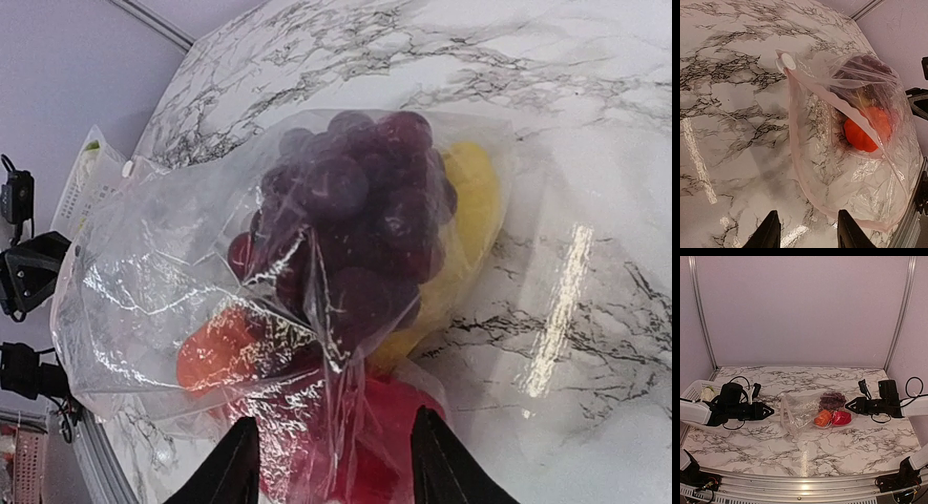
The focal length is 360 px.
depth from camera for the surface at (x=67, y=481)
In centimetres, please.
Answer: 46.7 cm
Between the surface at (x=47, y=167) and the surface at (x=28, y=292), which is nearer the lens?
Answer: the surface at (x=28, y=292)
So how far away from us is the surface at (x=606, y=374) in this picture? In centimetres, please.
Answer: 11.7 cm
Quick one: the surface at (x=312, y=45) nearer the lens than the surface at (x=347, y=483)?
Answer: no
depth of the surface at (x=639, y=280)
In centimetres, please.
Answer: 11.8 cm
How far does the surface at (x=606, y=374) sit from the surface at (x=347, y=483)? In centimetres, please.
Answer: 11.6 cm
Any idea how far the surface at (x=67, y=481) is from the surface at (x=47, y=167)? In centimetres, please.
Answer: 64.7 cm
